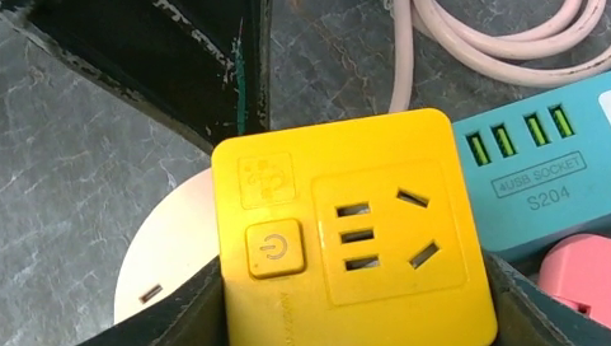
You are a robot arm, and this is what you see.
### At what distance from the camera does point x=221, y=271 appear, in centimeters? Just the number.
12

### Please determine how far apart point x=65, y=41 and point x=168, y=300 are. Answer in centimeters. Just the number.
6

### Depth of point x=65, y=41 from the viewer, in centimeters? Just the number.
13

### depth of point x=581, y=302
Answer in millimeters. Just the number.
175

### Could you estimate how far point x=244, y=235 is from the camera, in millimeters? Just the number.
126

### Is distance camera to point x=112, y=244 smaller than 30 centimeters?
Yes.

